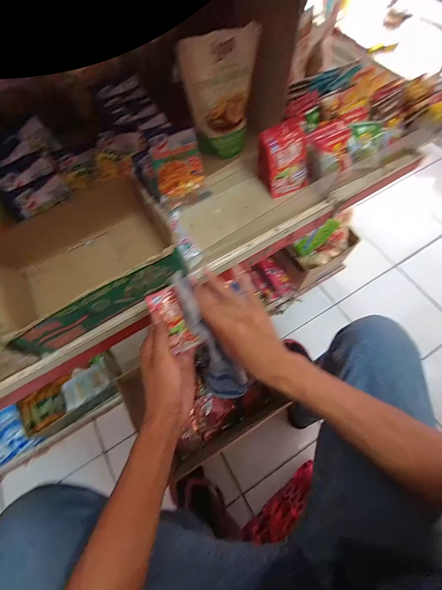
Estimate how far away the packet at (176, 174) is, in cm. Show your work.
Edges: (169, 135), (187, 204)
Real span ≈ 13.6 cm
Span in the image = √((187 − 169)² + (204 − 135)²) = 71 px
Focal length ≈ 250 px
Depth = focal length × real span ÷ span in the image = 250 × 13.6 ÷ 71 = 47.9 cm
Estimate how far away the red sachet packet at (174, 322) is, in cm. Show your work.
Edges: (157, 292), (186, 352)
Real span ≈ 8.8 cm
Span in the image = √((186 − 157)² + (352 − 292)²) = 67 px
Depth = focal length × real span ÷ span in the image = 250 × 8.8 ÷ 67 = 32.8 cm
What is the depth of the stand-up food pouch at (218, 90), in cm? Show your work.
Edges: (246, 24), (227, 159)
Real span ≈ 24.3 cm
Span in the image = √((246 − 227)² + (159 − 24)²) = 136 px
Depth = focal length × real span ÷ span in the image = 250 × 24.3 ÷ 136 = 44.7 cm
